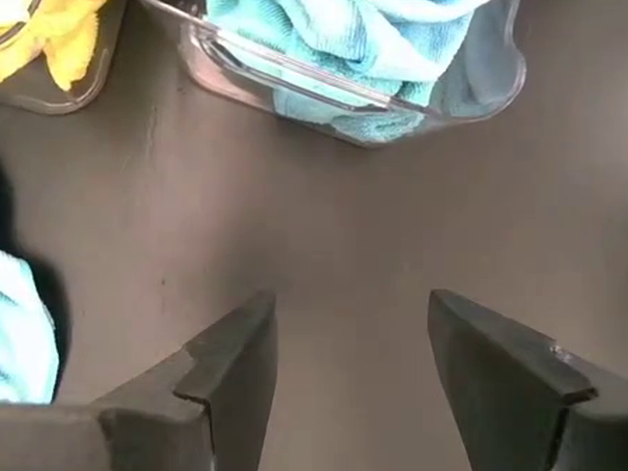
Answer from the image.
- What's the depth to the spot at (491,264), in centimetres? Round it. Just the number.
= 30
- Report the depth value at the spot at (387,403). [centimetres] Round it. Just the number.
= 29
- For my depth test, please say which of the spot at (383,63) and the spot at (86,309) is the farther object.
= spot at (86,309)
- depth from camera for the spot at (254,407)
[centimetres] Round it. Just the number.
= 8
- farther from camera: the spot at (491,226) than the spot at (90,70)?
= yes
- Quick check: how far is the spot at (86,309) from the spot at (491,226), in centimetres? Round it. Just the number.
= 26
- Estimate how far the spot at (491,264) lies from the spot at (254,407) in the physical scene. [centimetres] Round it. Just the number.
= 26
